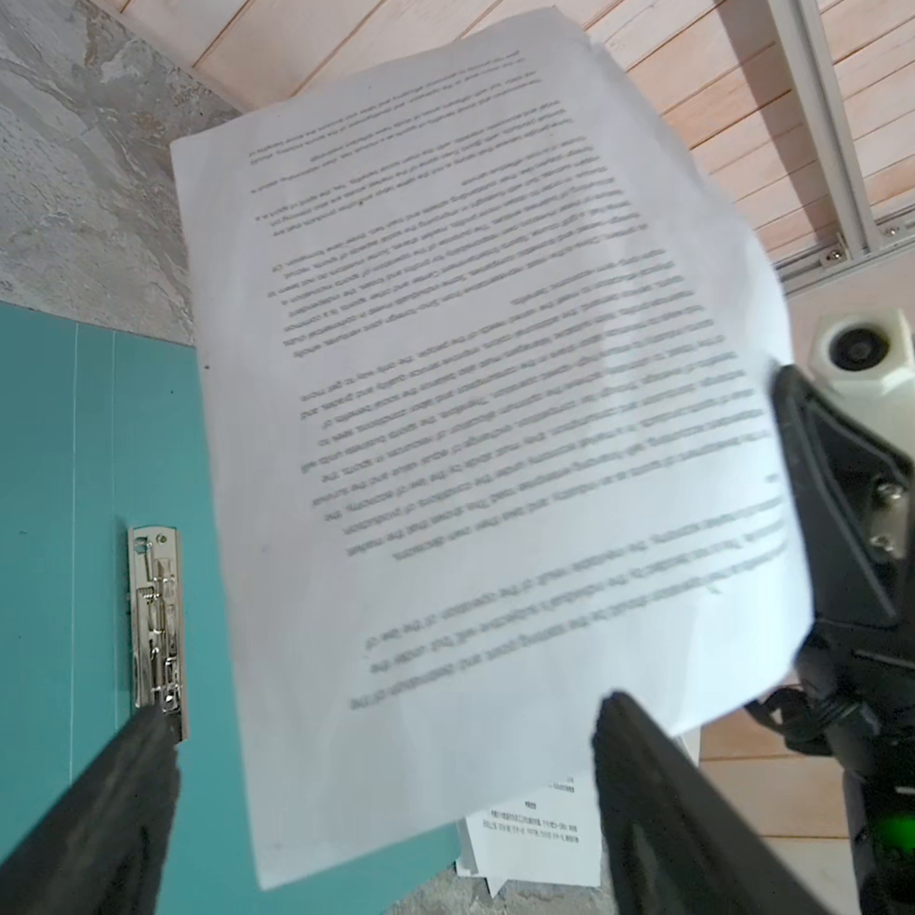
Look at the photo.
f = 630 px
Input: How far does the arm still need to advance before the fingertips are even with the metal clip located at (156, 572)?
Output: The metal clip located at (156, 572) is 18.9 cm ahead.
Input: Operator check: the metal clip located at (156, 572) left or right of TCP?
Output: Left, that's it.
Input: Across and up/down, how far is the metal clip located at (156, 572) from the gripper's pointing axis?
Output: Aligning the claw with the metal clip located at (156, 572) in the gripper's own frame takes 11.5 cm to the left and 14.4 cm down.
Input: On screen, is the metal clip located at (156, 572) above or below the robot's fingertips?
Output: In the image, the metal clip located at (156, 572) is above the robot's fingertips.
